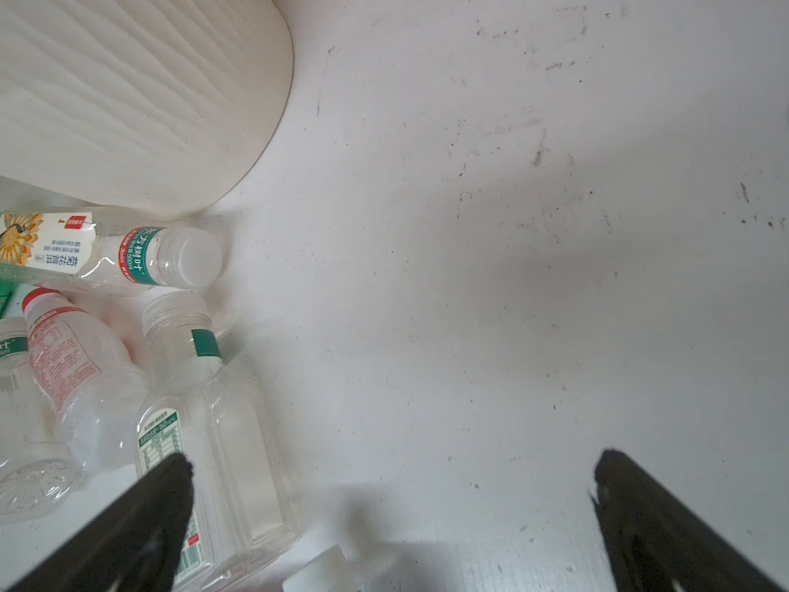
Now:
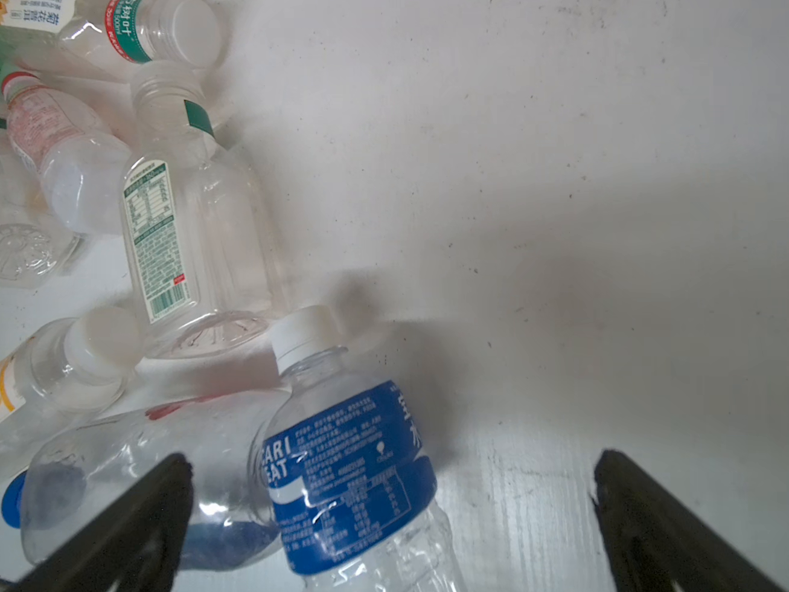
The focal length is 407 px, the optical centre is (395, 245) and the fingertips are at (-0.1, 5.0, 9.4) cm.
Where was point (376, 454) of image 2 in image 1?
out of view
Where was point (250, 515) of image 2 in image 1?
out of view
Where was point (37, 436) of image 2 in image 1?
out of view
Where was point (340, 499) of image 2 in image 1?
out of view
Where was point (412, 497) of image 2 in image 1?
out of view
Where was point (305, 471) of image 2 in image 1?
out of view
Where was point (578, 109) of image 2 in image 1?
[549, 320]
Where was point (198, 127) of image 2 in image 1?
[206, 354]
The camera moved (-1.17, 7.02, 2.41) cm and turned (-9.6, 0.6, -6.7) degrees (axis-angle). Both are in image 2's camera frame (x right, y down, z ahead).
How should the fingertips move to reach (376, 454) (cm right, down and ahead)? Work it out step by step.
In image 1: out of view, so can't triangulate
Depth by eye ≈ 15.0 cm
Right of the camera ≈ -0.7 cm
Down from the camera ≈ 7.2 cm
From the fingertips = (right, down, depth) − fingertips = (-0.7, 7.2, 15.0) − (-0.1, 5.0, 9.4) = (-0.6, 2.2, 5.6) cm
Between the fingers? no
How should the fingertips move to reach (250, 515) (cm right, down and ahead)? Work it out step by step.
In image 1: out of view, so can't triangulate
Depth by eye ≈ 16.1 cm
Right of the camera ≈ -5.8 cm
Down from the camera ≈ 10.1 cm
From the fingertips = (right, down, depth) − fingertips = (-5.8, 10.1, 16.1) − (-0.1, 5.0, 9.4) = (-5.7, 5.1, 6.7) cm
Between the fingers? no
